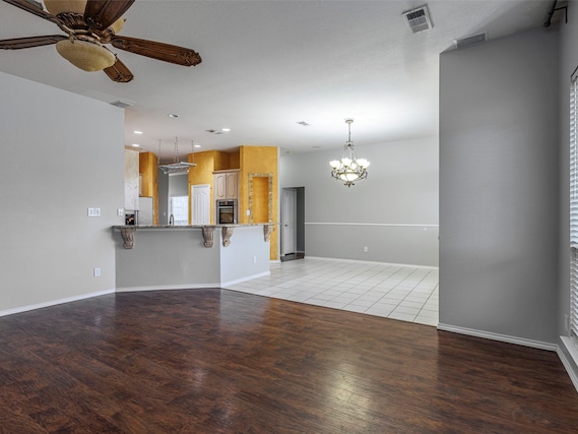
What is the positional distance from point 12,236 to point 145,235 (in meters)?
1.60

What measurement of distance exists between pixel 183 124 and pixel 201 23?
3361 mm

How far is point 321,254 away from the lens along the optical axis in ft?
28.4

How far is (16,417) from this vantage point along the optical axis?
185cm

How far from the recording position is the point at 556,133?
2711 mm

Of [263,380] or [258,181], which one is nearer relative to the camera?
[263,380]

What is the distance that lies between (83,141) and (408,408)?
502 cm

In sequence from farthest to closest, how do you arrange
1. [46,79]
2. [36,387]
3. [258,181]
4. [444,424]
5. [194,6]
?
[258,181], [46,79], [194,6], [36,387], [444,424]

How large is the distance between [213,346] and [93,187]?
325cm

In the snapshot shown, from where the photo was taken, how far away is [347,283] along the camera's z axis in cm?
553

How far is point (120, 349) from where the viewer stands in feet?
9.12

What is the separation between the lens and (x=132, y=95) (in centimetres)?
440

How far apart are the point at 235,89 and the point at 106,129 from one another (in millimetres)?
2136

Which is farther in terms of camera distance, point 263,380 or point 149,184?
point 149,184

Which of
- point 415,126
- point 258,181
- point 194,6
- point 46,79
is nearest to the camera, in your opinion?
point 194,6

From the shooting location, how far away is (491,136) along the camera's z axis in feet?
9.78

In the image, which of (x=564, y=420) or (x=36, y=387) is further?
(x=36, y=387)

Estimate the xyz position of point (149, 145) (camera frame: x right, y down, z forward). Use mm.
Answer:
(-3450, -1765, 7774)

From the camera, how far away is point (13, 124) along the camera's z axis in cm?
380

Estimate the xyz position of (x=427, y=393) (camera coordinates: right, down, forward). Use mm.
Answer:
(911, 1165, 2061)

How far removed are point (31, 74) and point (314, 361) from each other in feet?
14.9

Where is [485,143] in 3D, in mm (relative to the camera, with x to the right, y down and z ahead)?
(1891, -707, 3010)

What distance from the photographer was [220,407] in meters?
1.93
